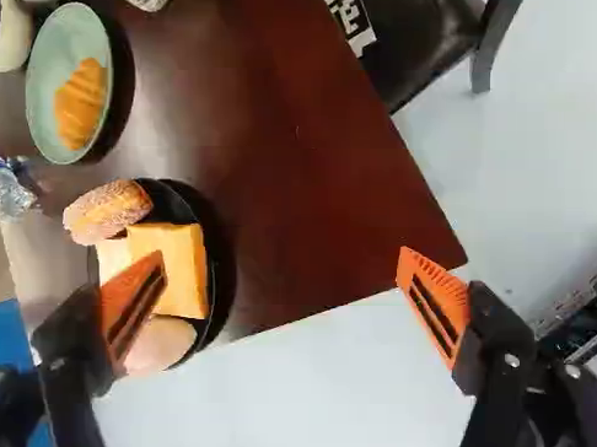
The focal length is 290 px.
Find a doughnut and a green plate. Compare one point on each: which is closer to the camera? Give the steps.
Doughnut: pixel (106, 213), depth ≈ 35.8 cm
Green plate: pixel (41, 101), depth ≈ 52.4 cm
Compare the depths: 35.8 < 52.4
Closer to the camera: doughnut
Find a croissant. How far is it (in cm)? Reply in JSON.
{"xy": [81, 104], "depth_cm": 42.7}
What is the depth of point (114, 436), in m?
1.652
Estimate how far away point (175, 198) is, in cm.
37.1
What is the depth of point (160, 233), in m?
0.344
